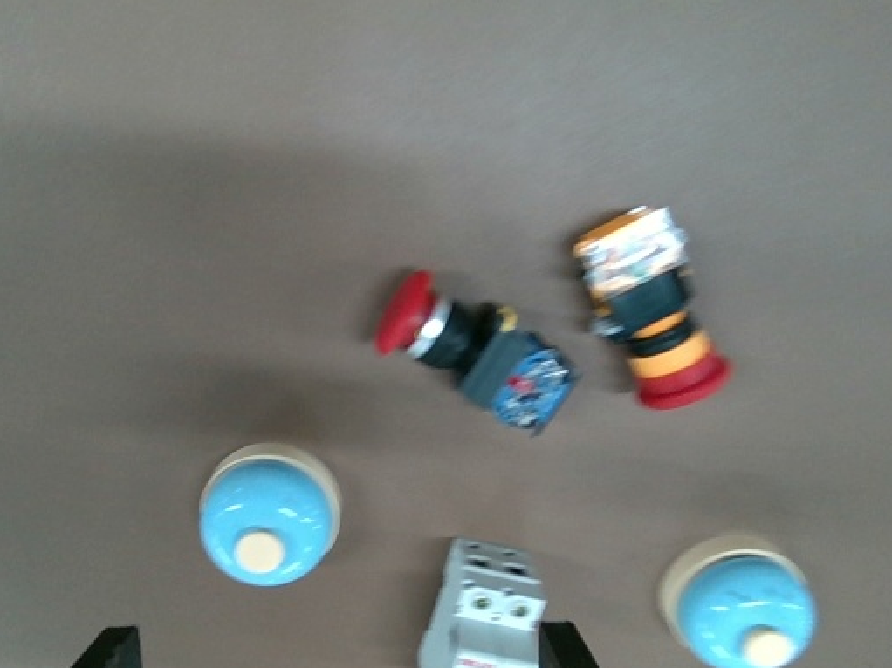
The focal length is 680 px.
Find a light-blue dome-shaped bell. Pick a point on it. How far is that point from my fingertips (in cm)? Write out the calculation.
Where the fingertips would meet: pixel (340, 635), depth ≈ 16.4 cm
Light-blue dome-shaped bell: pixel (735, 597), depth ≈ 30.1 cm
Ahead = object depth - fingertip depth = 30.1 - 16.4 = 13.7 cm
Right of the fingertips ≈ 16.9 cm
Down from the fingertips ≈ 3.4 cm
Distance = √(ahead² + right² + down²) = √(13.7² + 16.9² + 3.4²) = 22.0 cm
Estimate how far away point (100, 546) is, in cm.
33.3
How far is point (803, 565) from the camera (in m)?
0.329
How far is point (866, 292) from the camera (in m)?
0.284
